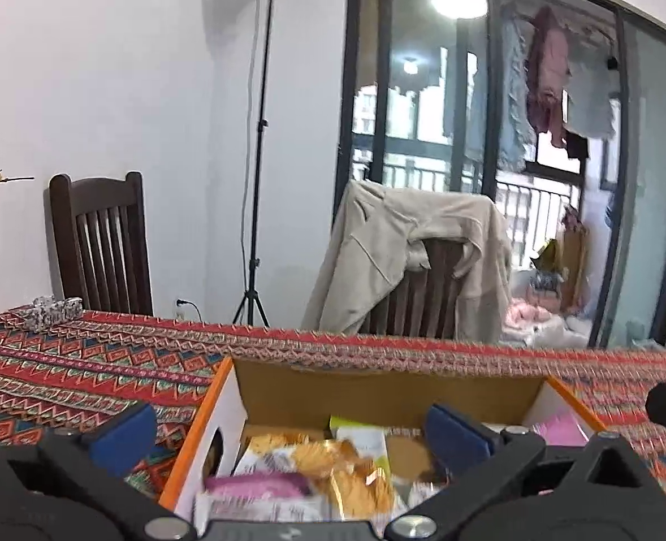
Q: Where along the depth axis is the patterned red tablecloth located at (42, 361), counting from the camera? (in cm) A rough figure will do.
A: About 43 cm
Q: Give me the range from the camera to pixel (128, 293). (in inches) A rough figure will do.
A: About 39 in
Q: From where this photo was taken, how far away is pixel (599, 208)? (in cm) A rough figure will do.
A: About 327 cm
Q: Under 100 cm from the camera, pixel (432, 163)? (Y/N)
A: N
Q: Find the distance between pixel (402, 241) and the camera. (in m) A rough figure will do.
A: About 1.16 m
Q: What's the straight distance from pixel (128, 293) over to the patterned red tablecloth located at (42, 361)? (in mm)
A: About 596 mm
